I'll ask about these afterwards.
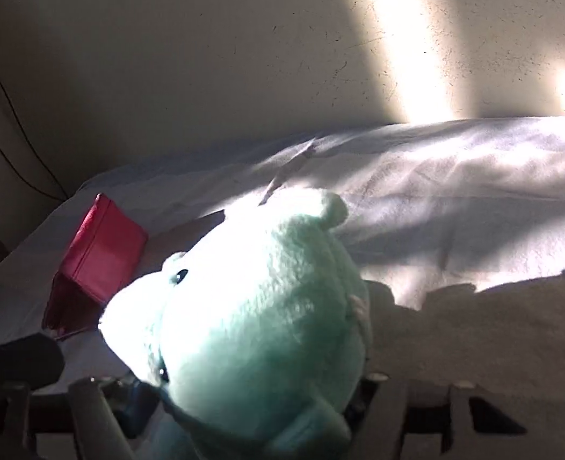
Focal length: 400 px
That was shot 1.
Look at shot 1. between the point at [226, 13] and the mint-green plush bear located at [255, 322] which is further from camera It would be the point at [226, 13].
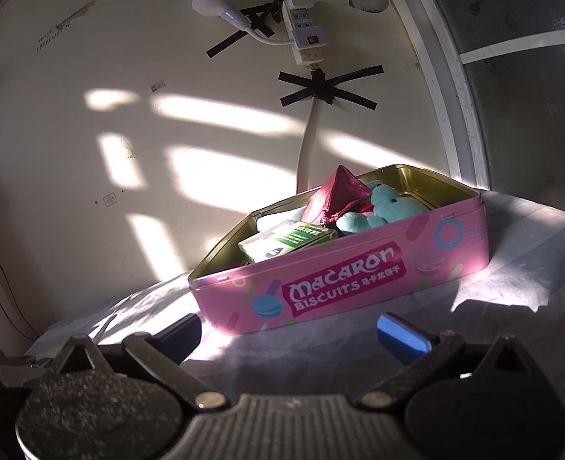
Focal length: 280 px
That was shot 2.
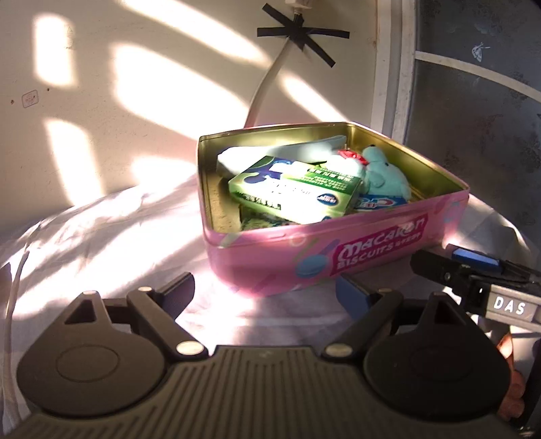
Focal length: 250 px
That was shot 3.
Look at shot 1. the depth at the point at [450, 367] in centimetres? Estimated at 13.9 cm.
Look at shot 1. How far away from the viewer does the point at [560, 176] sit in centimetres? I'd say 20.2 cm.
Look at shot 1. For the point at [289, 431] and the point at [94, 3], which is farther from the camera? The point at [94, 3] is farther.
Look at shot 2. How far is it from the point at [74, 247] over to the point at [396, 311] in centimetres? Somewhere around 70.1 cm.
